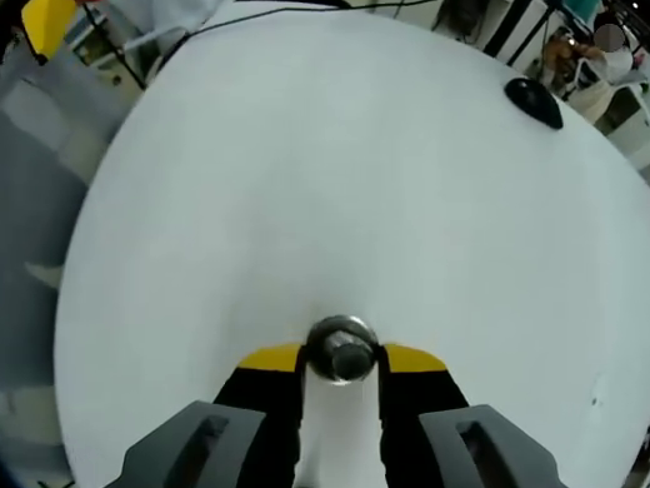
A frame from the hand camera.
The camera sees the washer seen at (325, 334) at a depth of 12.7 cm.
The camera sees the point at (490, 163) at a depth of 20.3 cm.
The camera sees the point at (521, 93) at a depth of 22.2 cm.
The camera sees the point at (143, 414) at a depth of 12.9 cm.
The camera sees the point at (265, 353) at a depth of 9.2 cm.
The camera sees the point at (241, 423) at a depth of 5.3 cm.
